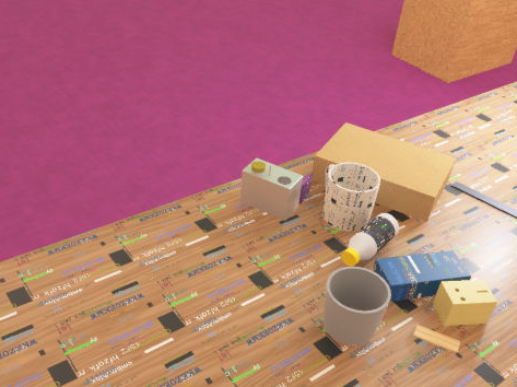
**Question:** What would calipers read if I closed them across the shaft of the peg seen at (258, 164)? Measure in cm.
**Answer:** 2.7

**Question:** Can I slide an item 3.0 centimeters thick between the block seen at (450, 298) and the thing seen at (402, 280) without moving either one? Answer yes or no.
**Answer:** no

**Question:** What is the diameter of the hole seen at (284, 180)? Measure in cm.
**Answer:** 2.7

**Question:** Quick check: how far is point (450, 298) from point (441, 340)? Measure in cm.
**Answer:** 6.7

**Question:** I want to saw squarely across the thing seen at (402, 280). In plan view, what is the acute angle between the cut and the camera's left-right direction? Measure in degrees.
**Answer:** 74

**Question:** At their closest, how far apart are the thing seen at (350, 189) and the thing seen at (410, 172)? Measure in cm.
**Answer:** 2.7

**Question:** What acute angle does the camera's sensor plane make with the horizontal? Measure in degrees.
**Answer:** 54

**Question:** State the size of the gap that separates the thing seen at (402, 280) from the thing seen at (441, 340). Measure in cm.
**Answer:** 5.7

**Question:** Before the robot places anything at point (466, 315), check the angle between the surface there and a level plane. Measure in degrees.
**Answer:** 90

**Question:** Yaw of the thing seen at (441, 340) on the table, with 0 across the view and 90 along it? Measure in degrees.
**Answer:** 27

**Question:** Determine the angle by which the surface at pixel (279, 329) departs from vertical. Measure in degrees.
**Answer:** 90

